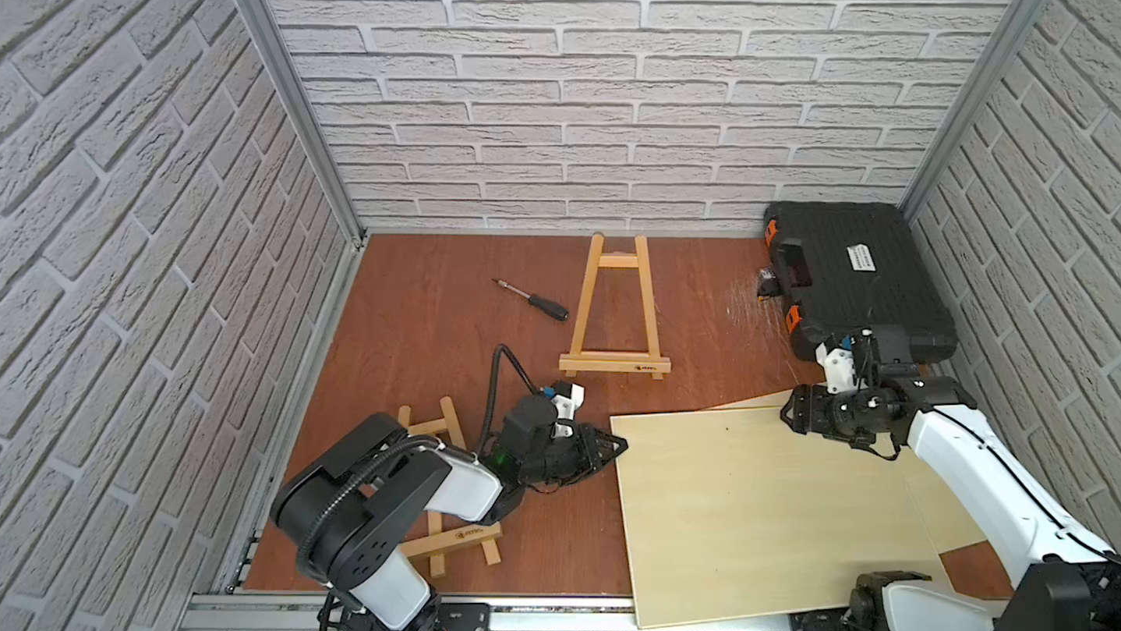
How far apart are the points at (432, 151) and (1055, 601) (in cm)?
109.2
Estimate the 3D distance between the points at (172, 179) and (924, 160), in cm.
126.5
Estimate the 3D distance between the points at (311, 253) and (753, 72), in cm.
89.3
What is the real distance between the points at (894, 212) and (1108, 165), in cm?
44.9
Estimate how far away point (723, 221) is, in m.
1.249
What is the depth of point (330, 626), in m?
0.739
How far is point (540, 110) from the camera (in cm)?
104.6
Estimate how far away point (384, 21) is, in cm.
91.8
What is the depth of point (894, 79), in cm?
100.0
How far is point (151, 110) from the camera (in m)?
0.687
